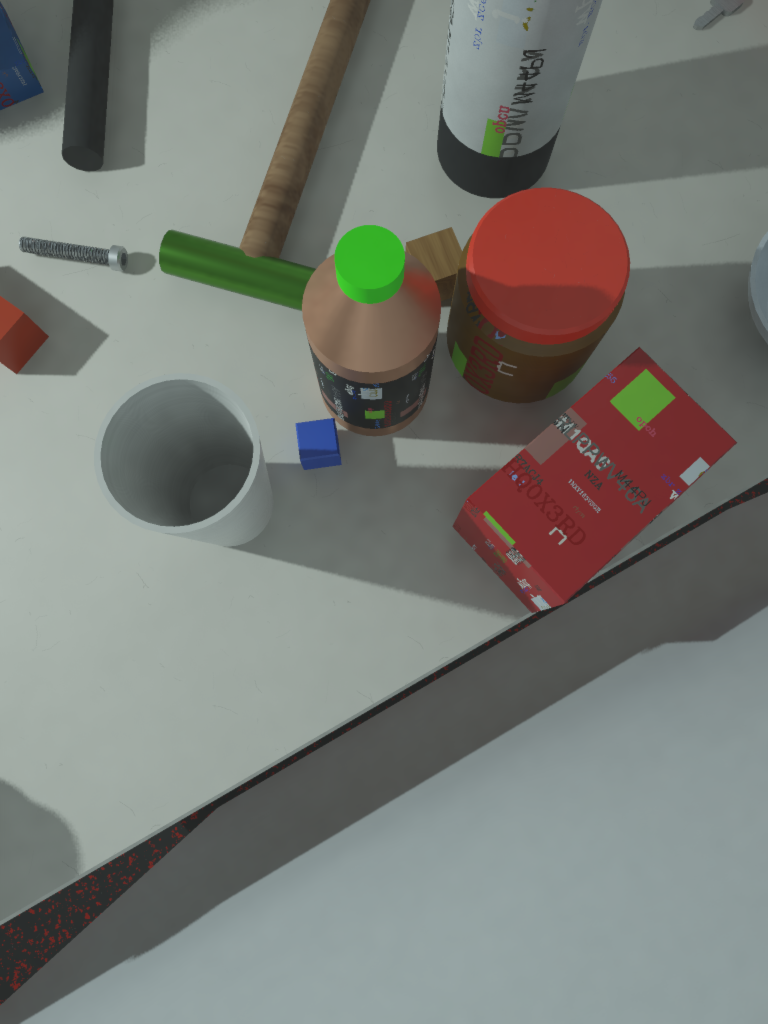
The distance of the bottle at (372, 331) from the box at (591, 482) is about thirteen centimetres.
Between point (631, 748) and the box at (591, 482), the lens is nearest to point (631, 748).
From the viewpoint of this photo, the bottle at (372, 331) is thirty-three centimetres away.
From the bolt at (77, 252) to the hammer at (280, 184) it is fourteen centimetres.
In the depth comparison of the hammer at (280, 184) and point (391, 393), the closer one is point (391, 393).
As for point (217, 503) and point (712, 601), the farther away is point (712, 601).
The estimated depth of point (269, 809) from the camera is seventy-eight centimetres.
